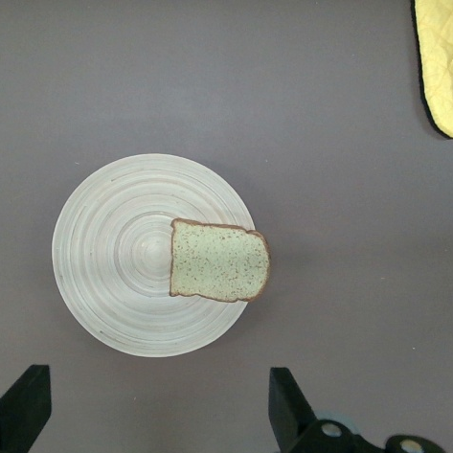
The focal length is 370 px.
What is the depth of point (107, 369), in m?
0.60
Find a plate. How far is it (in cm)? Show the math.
Location: (112, 230)
Opposite edges: (141, 356), (161, 155)
Span in the image = sqrt((161 - 141)^2 + (356 - 155)^2) = 202 px
Real span ≈ 30.0 cm
Distance from the camera = focal length * real span / span in the image = 370 * 30.0 / 202 = 55.0 cm
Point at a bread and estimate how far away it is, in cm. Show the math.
Location: (218, 260)
Opposite edges: (172, 256), (269, 268)
Span in the image = sqrt((269 - 172)^2 + (268 - 256)^2) = 98 px
Real span ≈ 14.0 cm
Distance from the camera = focal length * real span / span in the image = 370 * 14.0 / 98 = 52.9 cm
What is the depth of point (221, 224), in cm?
53.7
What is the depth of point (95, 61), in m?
0.53
